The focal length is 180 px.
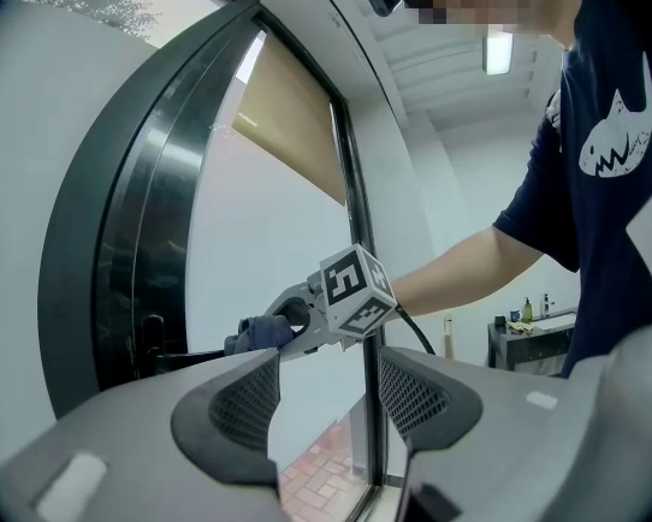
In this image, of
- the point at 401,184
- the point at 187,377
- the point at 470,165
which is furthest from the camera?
the point at 470,165

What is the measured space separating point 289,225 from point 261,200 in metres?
0.10

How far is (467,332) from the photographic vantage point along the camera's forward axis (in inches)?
38.84

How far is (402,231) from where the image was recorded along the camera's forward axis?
0.83 m

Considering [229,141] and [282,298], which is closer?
[282,298]

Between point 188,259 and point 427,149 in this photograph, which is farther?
point 427,149

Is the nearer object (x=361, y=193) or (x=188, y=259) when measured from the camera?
(x=188, y=259)

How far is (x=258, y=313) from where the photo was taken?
1.149ft

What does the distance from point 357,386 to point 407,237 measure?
0.70 metres

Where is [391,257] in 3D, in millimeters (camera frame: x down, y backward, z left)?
(-16, -845, -315)

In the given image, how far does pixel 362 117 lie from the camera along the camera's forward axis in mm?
1014

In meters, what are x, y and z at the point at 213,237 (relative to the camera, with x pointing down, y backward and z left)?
(-0.044, -0.298, 0.203)

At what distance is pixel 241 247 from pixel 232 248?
20 mm

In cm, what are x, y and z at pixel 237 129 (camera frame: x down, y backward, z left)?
(-32.1, -36.1, 21.2)

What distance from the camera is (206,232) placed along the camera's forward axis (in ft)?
0.94

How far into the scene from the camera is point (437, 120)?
1.29m

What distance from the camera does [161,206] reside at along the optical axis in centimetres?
20.5

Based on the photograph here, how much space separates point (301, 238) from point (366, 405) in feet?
2.62

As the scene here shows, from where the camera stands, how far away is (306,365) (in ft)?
1.42

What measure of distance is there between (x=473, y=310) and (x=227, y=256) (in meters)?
1.39

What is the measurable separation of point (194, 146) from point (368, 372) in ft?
3.14

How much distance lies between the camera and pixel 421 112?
1266 mm

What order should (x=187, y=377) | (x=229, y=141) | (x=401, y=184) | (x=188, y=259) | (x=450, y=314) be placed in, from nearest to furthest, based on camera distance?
(x=187, y=377) → (x=188, y=259) → (x=229, y=141) → (x=401, y=184) → (x=450, y=314)
